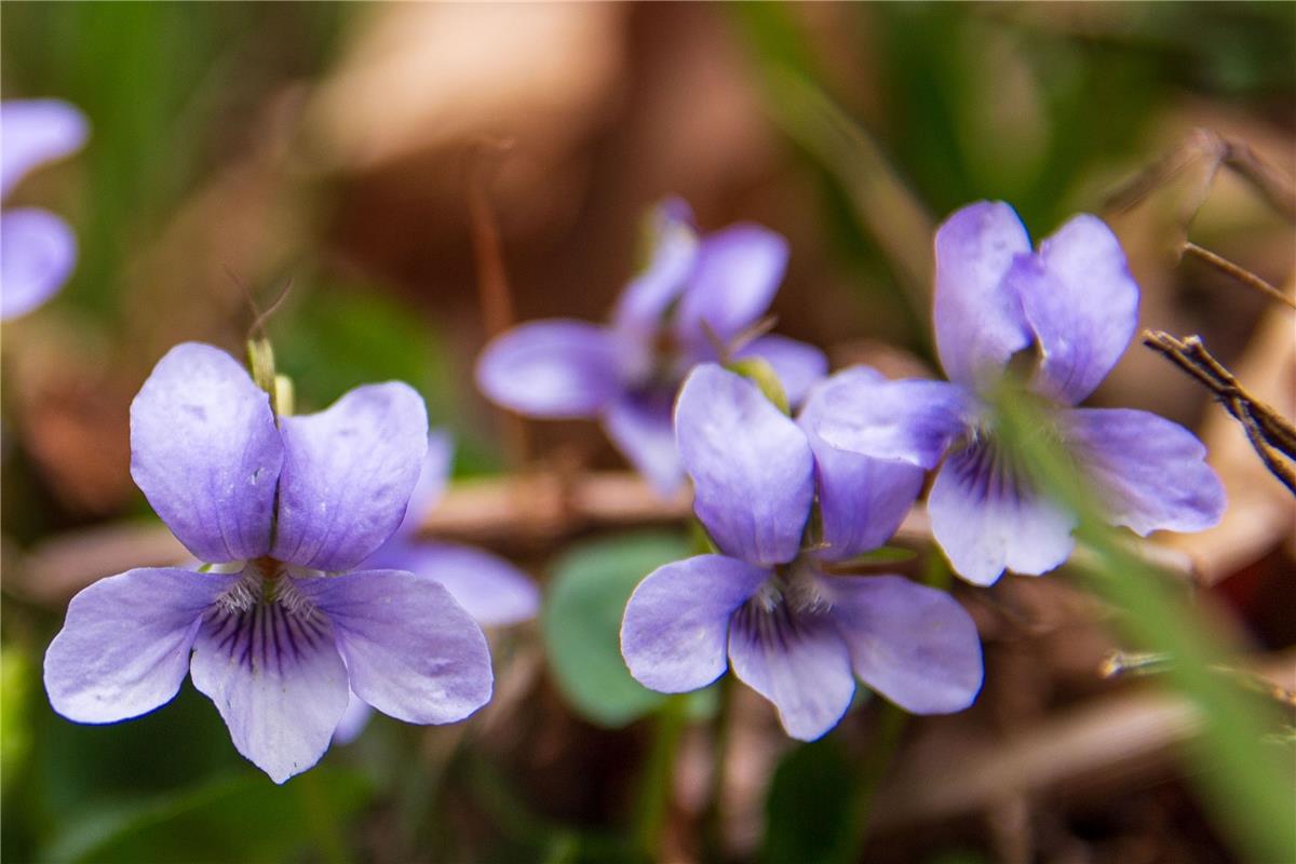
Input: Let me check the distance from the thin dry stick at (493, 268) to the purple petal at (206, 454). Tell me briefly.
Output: approx 40 mm
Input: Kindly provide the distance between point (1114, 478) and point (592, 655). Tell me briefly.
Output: About 34 mm, straight-line.
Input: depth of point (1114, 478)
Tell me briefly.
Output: 95 mm.
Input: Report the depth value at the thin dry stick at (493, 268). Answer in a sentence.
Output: It's about 128 mm away.
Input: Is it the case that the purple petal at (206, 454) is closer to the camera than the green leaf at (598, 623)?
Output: yes
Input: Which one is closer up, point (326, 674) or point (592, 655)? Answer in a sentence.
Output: Point (326, 674) is the nearer one.
